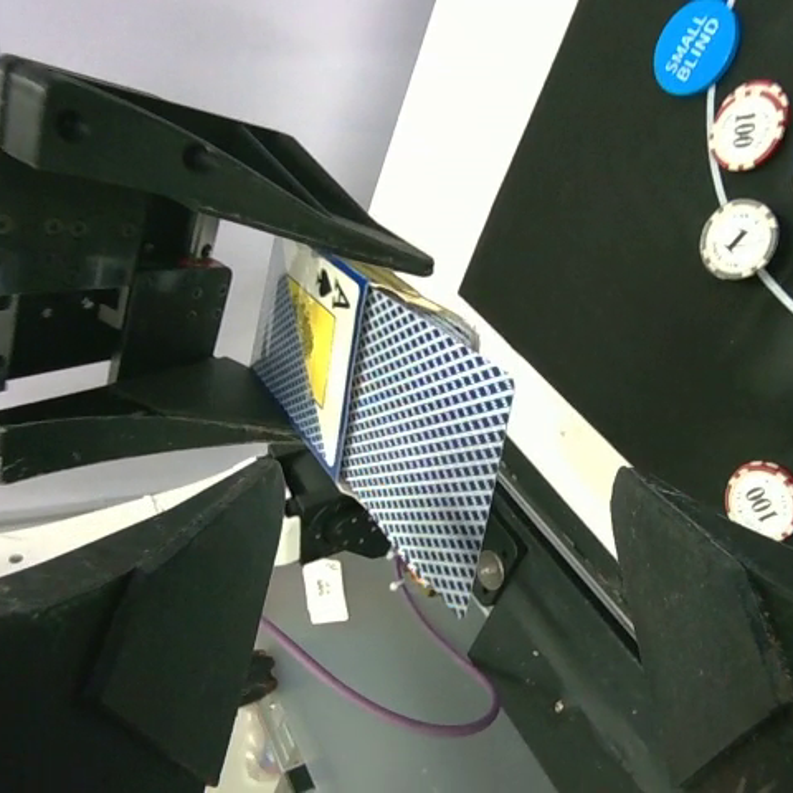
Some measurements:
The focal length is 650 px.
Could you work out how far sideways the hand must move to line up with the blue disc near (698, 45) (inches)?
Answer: Right: 5.3 inches.
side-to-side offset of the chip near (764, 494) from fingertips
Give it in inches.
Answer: Right: 6.3 inches.
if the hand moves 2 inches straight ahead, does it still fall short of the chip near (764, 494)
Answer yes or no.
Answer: Yes.
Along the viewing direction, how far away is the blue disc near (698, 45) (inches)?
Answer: 14.0 inches.
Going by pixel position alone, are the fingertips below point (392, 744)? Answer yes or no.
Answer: No.
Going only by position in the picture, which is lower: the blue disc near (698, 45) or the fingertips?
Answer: The fingertips.
